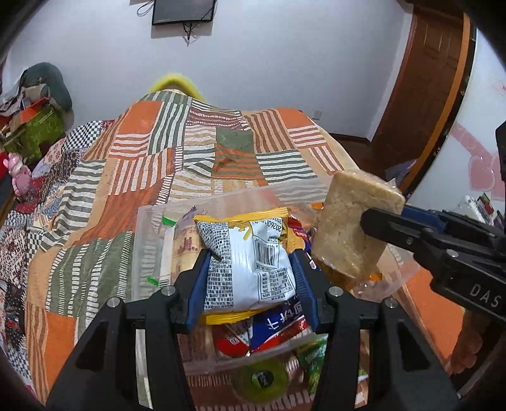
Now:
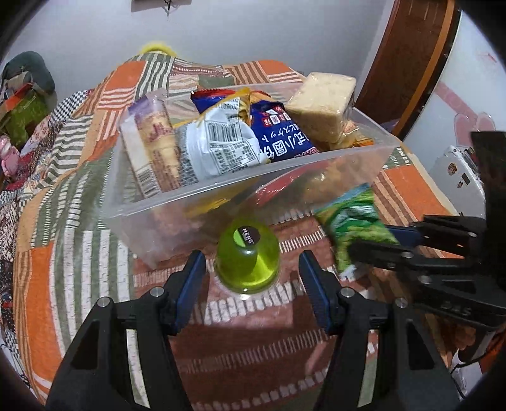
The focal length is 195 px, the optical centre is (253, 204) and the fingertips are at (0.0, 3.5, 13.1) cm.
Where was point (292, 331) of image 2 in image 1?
out of view
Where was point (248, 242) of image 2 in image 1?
[264, 384]
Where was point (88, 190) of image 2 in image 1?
[104, 284]
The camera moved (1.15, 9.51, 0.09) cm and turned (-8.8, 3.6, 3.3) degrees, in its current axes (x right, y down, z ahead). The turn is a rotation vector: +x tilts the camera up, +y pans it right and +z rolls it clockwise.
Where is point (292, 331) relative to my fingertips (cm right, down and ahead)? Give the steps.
Same point in image 1: out of view, so can't triangulate
Depth by eye ≈ 11.3 cm
Right of the camera ≈ 2.7 cm
Down from the camera ≈ 8.9 cm
From the fingertips = (right, down, depth) − fingertips = (2.7, 8.9, 11.3) − (0.0, 3.5, 13.1) = (2.7, 5.4, -1.8) cm
Between the fingers? no
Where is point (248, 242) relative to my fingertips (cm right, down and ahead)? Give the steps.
Same point in image 1: (264, 384)
Lens distortion: too large to triangulate
Depth by eye ≈ 11.8 cm
Right of the camera = (x − centre x) × depth / focal length = (248 − 253) × 11.8 / 195 = -0.3 cm
Down from the camera = (y − centre y) × depth / focal length = (242 − 204) × 11.8 / 195 = 2.3 cm
From the fingertips = (right, down, depth) − fingertips = (-0.3, 2.3, 11.8) − (0.0, 3.5, 13.1) = (-0.3, -1.2, -1.3) cm
Between the fingers? maybe
